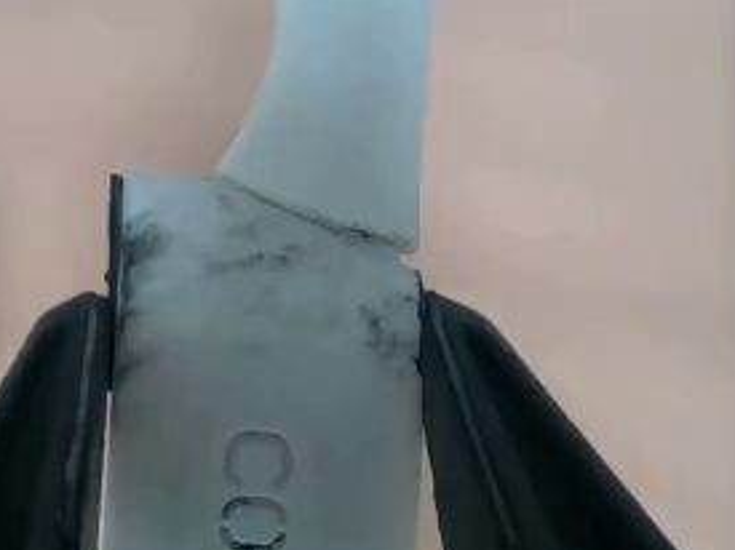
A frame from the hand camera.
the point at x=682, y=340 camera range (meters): 0.393
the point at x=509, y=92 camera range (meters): 0.463
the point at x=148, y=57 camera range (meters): 0.452
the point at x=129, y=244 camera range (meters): 0.142
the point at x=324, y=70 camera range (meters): 0.151
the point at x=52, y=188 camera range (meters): 0.401
